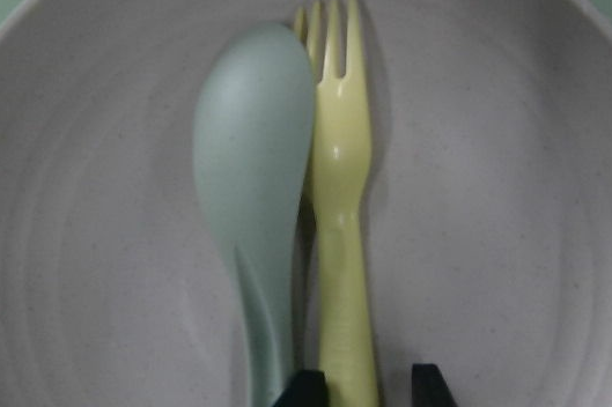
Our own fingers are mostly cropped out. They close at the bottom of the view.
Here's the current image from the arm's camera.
Should the hand be moved left or right to match up with the pale mint-green spoon at pixel x=251, y=157?
left
How far do you have to raise or lower the gripper, in its own frame, to point straight at the plate at pixel x=530, y=215 (mm)? Leave out the unit. Count up as positive.
+54
The plate at pixel x=530, y=215 — how far ahead of the fingertips along the approach axis (mm)? Leave out the unit.
6
What translation, sideways and vertical only, points the jaws at the yellow fork at pixel x=343, y=215 (mm)? Leave out the unit. Use signs: + is right and up.
[-7, +55]
